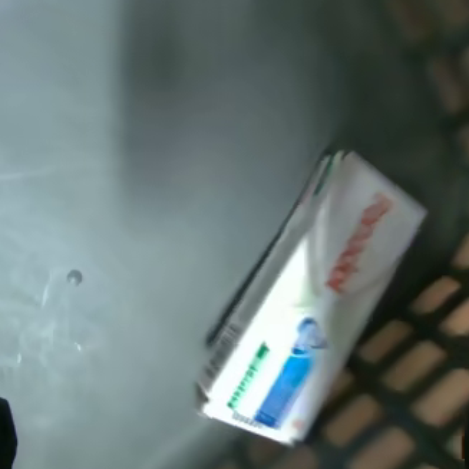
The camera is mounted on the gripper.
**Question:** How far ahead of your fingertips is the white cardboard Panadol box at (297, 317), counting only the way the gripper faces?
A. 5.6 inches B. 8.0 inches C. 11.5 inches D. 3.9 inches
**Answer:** D

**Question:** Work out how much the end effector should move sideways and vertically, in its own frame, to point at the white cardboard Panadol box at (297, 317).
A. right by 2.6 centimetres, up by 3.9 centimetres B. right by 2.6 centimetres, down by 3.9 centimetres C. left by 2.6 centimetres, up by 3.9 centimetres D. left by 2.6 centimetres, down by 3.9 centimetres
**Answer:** B

